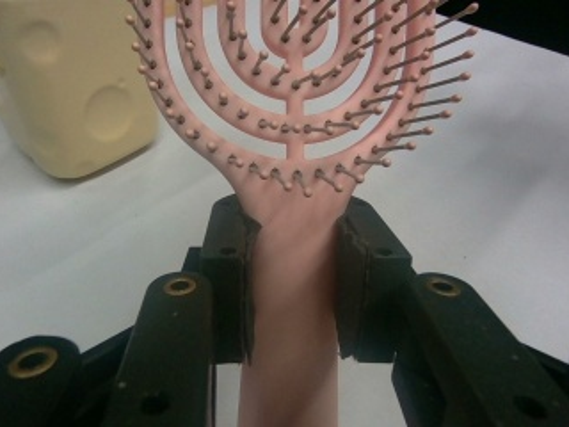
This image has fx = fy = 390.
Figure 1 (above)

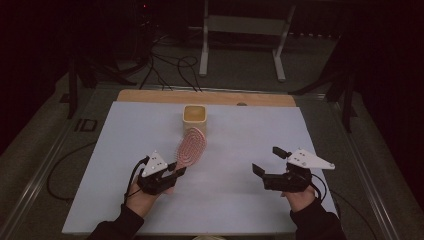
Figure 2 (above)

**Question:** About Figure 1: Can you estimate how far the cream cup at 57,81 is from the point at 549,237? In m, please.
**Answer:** 0.295

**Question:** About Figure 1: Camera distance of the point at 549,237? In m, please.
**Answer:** 0.250

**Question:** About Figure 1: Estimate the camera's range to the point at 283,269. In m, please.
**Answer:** 0.091

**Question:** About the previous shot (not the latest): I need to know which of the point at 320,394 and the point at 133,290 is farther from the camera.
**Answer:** point at 133,290

